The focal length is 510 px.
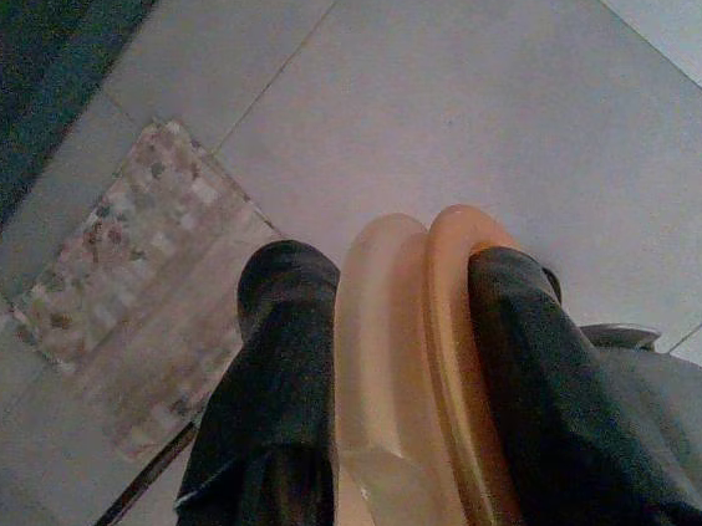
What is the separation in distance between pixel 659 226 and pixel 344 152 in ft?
1.235

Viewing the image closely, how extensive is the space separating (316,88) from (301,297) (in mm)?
588

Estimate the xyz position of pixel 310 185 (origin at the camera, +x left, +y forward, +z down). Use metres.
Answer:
(0.051, 0.637, -0.099)

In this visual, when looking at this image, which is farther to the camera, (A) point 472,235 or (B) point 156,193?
(B) point 156,193

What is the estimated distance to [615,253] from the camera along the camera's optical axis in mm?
563

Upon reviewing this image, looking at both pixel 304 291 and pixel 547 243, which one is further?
pixel 547 243

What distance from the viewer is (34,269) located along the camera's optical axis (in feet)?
2.426

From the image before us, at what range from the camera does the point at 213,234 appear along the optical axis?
66.9cm

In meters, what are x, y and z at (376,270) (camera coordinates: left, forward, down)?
(-0.004, 0.080, 0.001)

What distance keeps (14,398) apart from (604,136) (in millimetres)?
901

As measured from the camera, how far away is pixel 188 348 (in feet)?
2.269

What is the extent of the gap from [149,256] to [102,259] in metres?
0.075

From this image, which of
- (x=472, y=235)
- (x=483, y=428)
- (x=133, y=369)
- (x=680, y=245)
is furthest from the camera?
(x=133, y=369)

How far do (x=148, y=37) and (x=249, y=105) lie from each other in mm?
162

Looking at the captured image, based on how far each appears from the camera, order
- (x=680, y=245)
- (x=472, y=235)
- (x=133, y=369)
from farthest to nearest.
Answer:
(x=133, y=369)
(x=680, y=245)
(x=472, y=235)

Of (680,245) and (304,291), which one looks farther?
(680,245)

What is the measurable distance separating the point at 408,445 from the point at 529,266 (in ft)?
0.131

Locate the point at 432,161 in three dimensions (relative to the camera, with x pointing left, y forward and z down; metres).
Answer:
(-0.099, 0.596, -0.123)

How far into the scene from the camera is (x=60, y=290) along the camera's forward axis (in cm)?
73.0

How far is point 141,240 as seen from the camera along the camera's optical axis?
69.1cm

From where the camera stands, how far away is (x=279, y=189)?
64.6 cm

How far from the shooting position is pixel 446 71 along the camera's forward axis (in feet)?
1.891

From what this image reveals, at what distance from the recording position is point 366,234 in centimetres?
9.3
